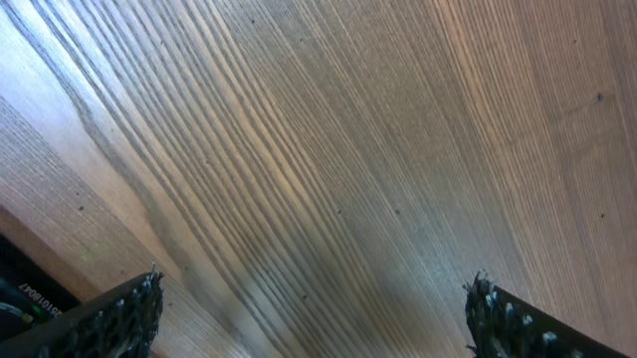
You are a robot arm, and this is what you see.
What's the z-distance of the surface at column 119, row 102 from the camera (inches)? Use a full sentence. The surface at column 119, row 102 is at a depth of 8.5 inches.
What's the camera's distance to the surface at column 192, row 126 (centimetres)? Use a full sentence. In this image, the depth of the surface at column 192, row 126 is roughly 22.5 centimetres.
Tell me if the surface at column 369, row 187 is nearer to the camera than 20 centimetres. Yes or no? No
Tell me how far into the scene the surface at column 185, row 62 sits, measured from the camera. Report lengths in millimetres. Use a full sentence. Relative to the camera, the surface at column 185, row 62 sits at a depth of 209 millimetres.
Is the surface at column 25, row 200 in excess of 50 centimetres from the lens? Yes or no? No
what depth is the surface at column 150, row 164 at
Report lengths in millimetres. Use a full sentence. Measured from the camera, the surface at column 150, row 164 is 233 millimetres away.
